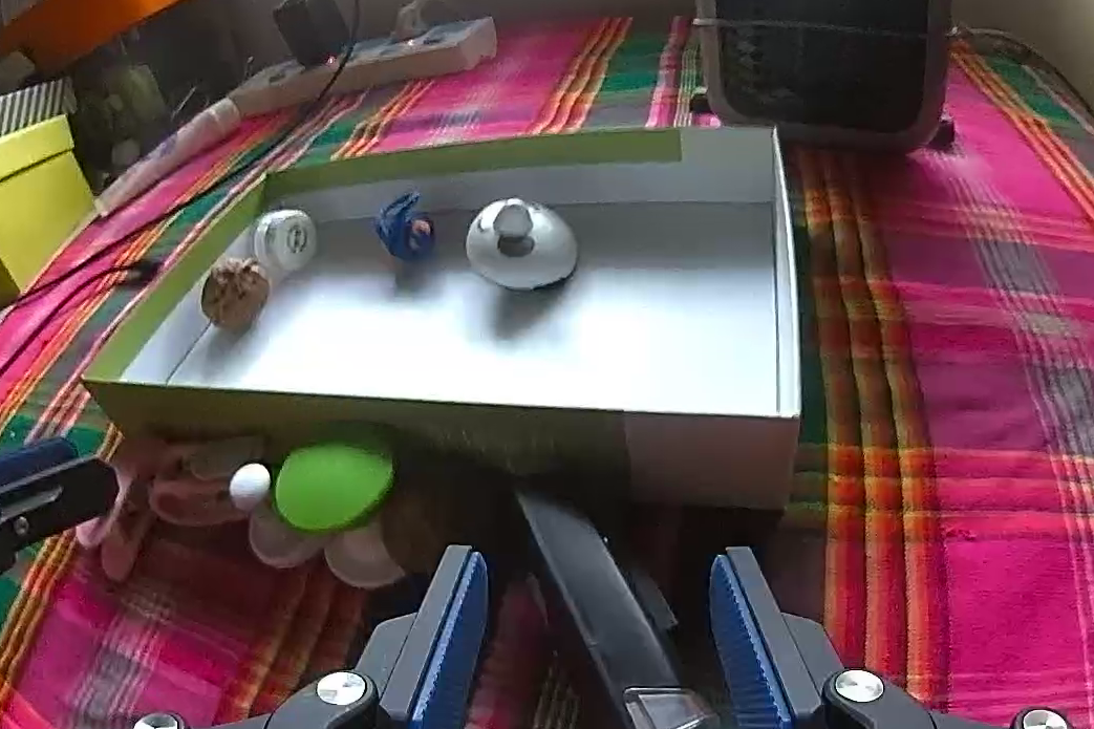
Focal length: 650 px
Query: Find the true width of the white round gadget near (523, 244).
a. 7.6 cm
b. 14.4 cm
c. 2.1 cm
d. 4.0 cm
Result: d
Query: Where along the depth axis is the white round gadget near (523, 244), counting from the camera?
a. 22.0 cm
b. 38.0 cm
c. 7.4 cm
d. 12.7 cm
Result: a
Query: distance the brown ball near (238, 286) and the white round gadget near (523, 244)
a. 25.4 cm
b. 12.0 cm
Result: b
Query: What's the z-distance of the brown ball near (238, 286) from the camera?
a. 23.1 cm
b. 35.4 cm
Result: a
